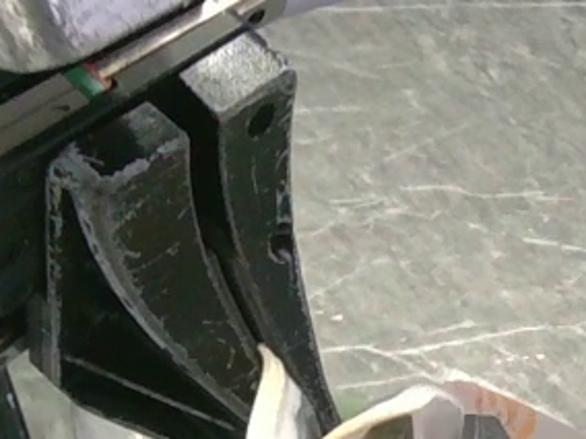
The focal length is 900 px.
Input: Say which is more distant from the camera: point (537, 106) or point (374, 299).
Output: Point (537, 106).
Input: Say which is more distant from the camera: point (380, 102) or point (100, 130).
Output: Point (380, 102).
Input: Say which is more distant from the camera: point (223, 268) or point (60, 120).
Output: Point (223, 268).
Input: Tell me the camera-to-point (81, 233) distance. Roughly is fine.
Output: 18 cm.
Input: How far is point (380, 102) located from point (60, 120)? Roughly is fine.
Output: 62 cm.
